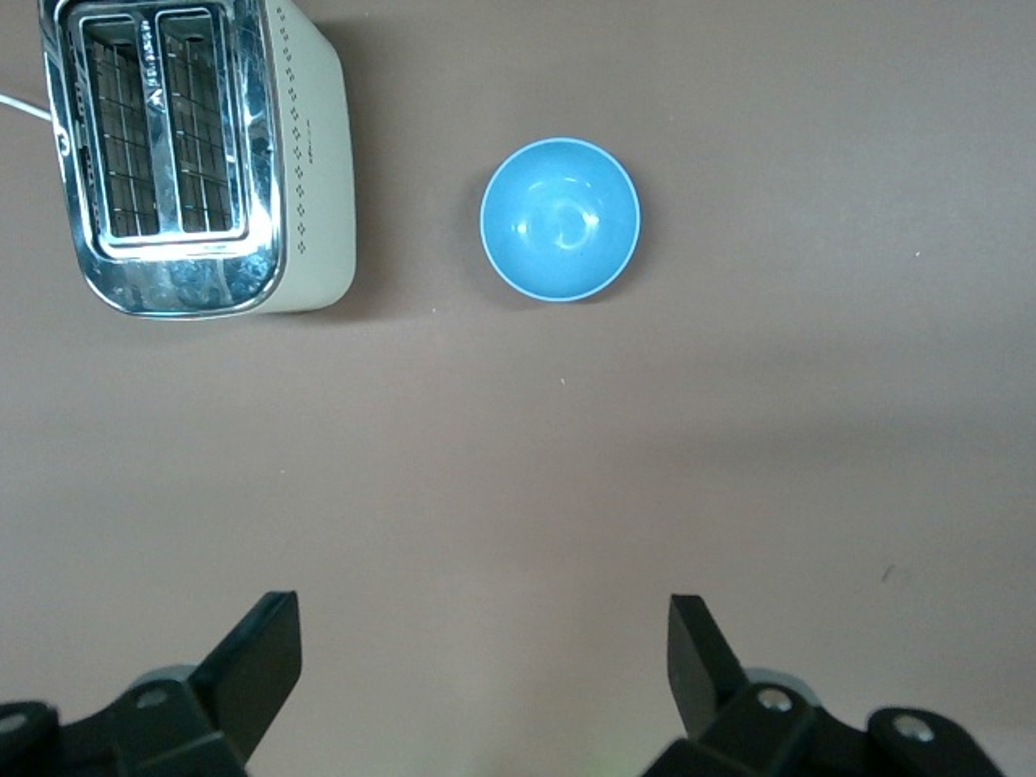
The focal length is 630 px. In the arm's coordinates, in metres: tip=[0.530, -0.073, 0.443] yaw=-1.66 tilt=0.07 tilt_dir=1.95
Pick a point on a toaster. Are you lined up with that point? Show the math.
Toaster: pixel (199, 114)
Spot straight below the gripper: (543, 403)
Offset right in the image ~ -0.236 m
Offset up in the image ~ 0.230 m
Image right, in the arm's axes = (cos(yaw), sin(yaw)) = (cos(-1.66), sin(-1.66)) = (-0.089, -0.996)
Image up, in the arm's axes = (-sin(yaw), cos(yaw)) = (0.996, -0.089)
Move = offset right * image right + offset up * image up = -0.236 * (-0.089, -0.996) + 0.230 * (0.996, -0.089) = (0.250, 0.215) m
New position = tip + move = (0.530, -0.073) + (0.250, 0.215) = (0.780, 0.142) m
Distance to move = sqrt(0.250**2 + 0.215**2) = 0.330 m
Lined up (within 0.02 m)? 0.330 >= 0.02, so no
